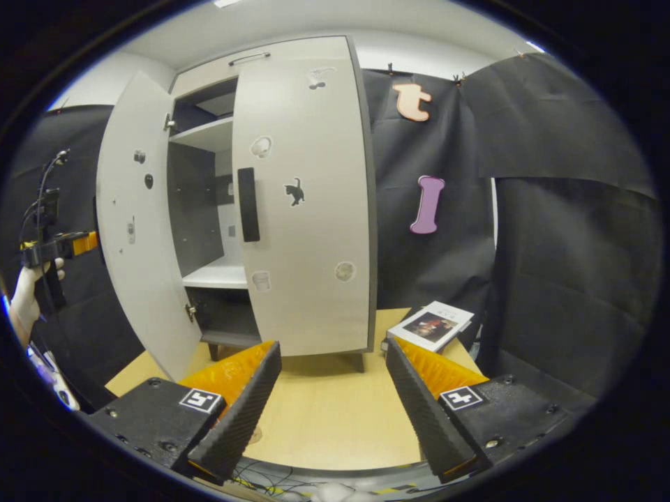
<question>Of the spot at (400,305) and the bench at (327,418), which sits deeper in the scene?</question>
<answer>The spot at (400,305).</answer>
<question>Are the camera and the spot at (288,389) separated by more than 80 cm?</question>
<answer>No.</answer>
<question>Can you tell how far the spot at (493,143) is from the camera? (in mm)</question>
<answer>Approximately 673 mm.</answer>
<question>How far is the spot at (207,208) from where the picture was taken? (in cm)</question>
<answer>Approximately 63.5 cm.</answer>
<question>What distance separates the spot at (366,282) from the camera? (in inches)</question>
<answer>Approximately 17.7 in.</answer>
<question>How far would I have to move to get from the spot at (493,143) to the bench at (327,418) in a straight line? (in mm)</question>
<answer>Approximately 1247 mm.</answer>
